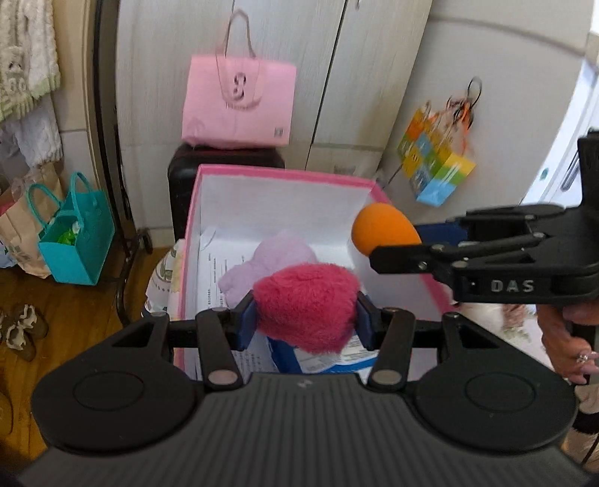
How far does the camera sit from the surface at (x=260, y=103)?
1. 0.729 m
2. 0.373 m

1

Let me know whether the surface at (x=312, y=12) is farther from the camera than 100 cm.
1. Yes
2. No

2

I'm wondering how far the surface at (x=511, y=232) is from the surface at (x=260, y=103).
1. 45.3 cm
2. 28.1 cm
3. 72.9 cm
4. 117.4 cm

3

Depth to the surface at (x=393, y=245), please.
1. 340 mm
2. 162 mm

2

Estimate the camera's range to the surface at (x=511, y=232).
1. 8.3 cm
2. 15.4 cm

2

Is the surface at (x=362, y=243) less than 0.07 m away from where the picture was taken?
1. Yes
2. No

2

